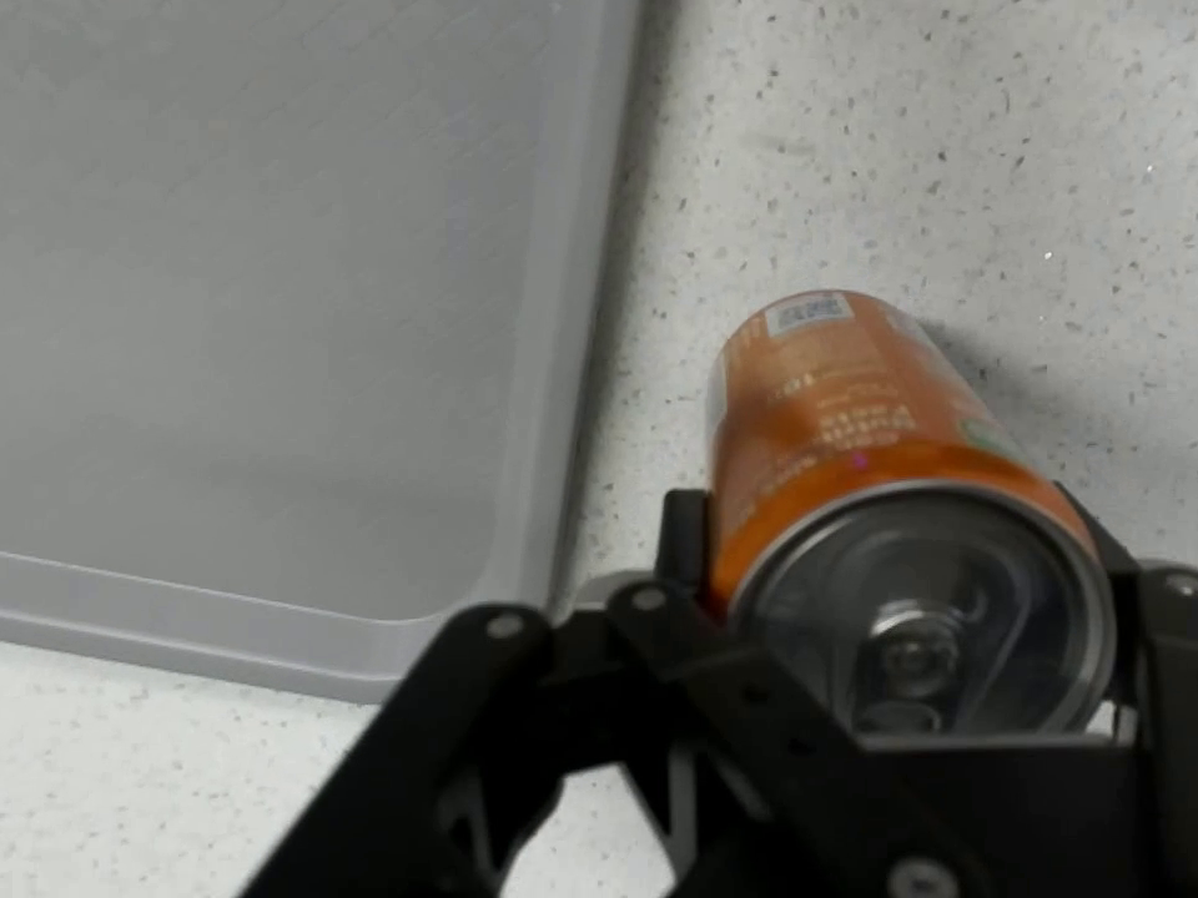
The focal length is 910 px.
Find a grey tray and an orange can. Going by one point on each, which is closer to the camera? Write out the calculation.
Grey tray: at (246, 201), depth ≈ 22.9 cm
Orange can: at (906, 569), depth ≈ 13.2 cm
Comparison: 13.2 < 22.9
Answer: orange can
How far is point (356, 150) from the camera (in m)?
0.22
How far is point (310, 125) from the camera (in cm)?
22.2
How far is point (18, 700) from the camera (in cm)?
30.3
